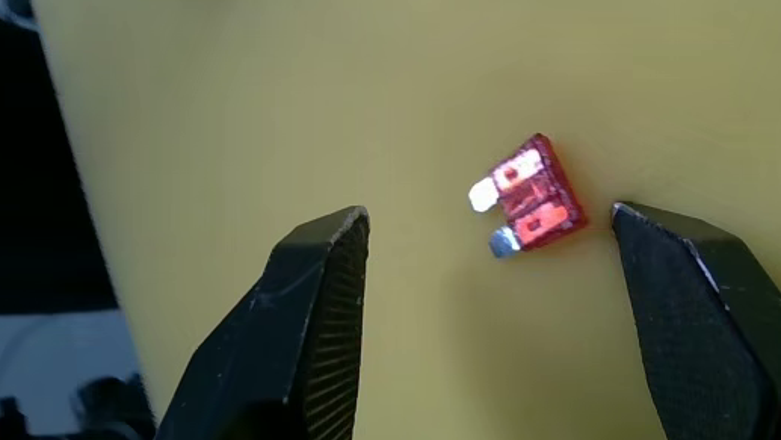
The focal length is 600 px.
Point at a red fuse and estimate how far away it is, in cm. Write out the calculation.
Position in the image: (527, 183)
Endpoints: (504, 160), (544, 244)
Apparent size = √((544 − 504)² + (244 − 160)²) = 93 px
Physical size ≈ 1.7 cm
Distance = focal length × physical size ÷ apparent size = 600 × 1.7 ÷ 93 = 11.0 cm
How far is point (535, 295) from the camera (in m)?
0.11
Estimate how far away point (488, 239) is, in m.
0.11
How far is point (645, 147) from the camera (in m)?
0.10
